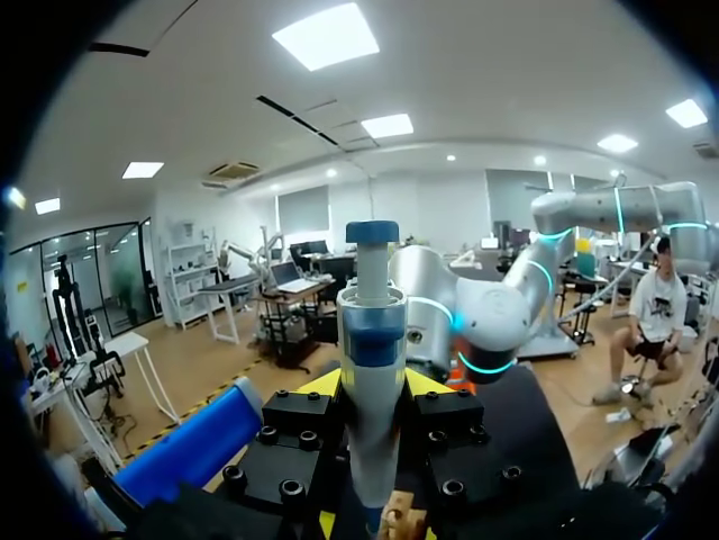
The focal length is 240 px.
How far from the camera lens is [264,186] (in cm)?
448.9

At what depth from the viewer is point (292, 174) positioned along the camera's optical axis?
4.091 m

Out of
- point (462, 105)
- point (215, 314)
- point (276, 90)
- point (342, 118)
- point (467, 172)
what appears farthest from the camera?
point (467, 172)

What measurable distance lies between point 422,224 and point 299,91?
12.581 ft

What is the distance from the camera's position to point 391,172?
4918 mm

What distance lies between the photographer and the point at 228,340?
277.4cm

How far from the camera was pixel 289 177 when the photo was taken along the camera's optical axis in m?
4.186

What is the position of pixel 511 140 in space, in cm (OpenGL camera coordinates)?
(218.9, 219.2, -275.7)

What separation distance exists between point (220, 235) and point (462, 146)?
503.0 centimetres

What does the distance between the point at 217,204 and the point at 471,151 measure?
5.214 meters

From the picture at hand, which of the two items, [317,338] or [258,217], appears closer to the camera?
[317,338]

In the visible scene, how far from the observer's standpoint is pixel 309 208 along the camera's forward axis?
570.1 cm

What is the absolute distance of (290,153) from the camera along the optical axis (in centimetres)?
325.3

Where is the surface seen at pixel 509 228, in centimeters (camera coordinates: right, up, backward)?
(293.0, 110.3, -436.3)

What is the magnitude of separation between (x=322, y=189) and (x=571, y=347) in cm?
573.1

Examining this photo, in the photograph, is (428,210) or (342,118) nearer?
(342,118)

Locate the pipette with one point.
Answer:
[371, 359]

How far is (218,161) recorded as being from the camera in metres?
2.768
